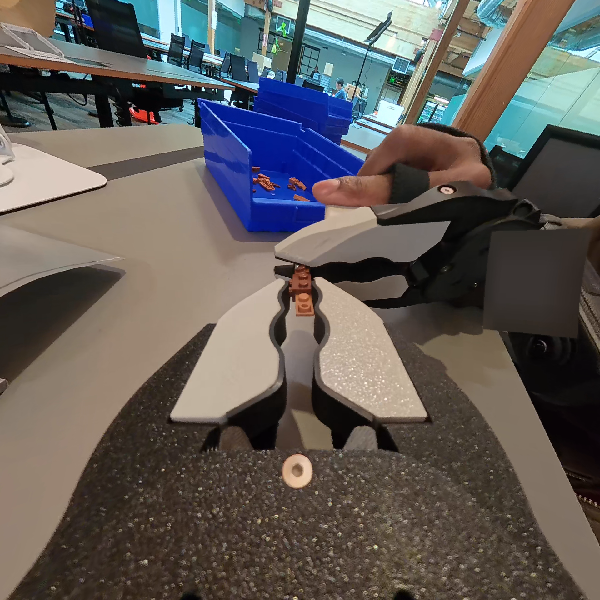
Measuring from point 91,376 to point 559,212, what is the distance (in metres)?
1.073

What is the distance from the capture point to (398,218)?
0.405ft

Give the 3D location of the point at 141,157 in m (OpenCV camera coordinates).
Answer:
(-0.281, -0.253, 0.447)

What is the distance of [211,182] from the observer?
444 mm

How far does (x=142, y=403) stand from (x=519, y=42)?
195.0cm

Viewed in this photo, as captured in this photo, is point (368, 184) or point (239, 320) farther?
point (368, 184)

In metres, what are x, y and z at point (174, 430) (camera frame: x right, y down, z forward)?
(-0.030, 0.032, 0.061)

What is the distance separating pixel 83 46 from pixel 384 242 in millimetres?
2984

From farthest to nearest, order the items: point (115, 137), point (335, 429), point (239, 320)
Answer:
point (115, 137) → point (239, 320) → point (335, 429)

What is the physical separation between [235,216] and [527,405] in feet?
1.355

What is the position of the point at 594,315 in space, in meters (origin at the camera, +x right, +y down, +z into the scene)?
(0.134, 0.007, 0.114)

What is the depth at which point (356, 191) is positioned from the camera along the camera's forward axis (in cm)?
14.1

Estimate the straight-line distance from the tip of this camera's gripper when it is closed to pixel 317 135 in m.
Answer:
0.467

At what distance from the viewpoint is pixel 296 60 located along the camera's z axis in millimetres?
1250

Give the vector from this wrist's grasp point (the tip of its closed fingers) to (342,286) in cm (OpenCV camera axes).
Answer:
(2.8, 0.1, 1.4)

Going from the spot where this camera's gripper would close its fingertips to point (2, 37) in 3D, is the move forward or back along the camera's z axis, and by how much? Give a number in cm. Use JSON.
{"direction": "forward", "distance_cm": 109.4}

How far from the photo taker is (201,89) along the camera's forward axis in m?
2.464

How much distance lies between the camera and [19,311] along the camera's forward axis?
18.1cm

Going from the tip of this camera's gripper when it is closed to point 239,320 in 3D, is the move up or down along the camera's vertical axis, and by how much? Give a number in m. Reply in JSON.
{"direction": "down", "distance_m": 0.017}

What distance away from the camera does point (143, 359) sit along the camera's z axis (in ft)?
0.589

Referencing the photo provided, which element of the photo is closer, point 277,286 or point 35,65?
point 277,286

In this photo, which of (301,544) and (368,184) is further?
(368,184)

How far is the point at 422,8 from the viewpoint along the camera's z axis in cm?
486.1

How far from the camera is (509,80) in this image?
4.082 feet

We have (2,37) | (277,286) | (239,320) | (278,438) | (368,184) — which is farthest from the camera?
(2,37)

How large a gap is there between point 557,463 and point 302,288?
26.4cm

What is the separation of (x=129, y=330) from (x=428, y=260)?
8.74 inches
